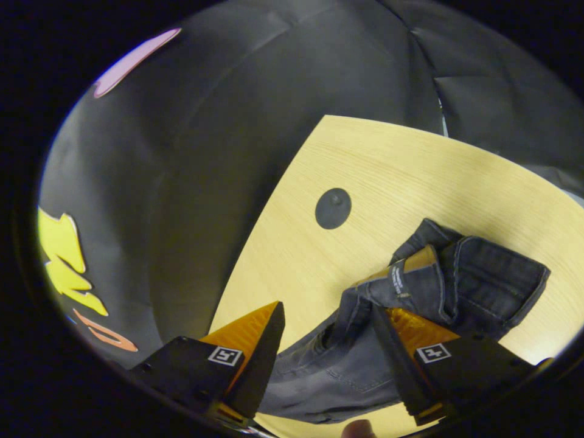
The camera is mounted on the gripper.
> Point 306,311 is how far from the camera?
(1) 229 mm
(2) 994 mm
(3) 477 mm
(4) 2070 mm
(1)
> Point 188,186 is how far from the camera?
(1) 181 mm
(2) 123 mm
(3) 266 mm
(3)
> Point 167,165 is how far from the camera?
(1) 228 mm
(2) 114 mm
(1)
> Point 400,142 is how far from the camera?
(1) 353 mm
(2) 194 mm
(2)
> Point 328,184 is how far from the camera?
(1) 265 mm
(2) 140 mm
(1)
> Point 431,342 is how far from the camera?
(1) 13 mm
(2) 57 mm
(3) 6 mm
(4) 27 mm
(2)
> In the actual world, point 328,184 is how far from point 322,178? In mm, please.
18 mm
